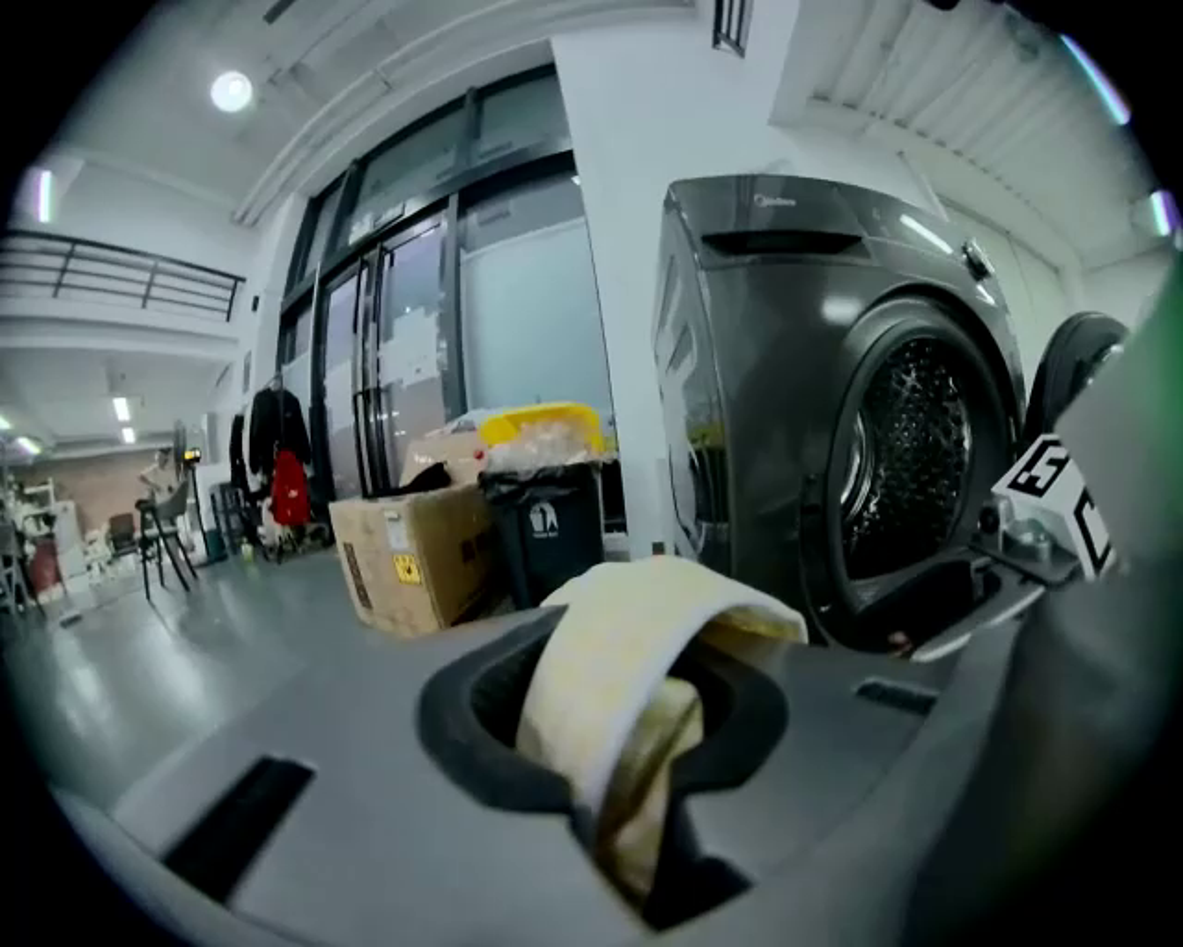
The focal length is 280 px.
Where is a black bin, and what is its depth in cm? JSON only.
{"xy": [548, 507], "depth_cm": 82.2}
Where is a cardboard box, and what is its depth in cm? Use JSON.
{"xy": [416, 557], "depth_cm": 67.1}
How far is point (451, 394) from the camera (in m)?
1.54
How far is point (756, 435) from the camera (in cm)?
22.7
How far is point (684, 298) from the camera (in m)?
0.28
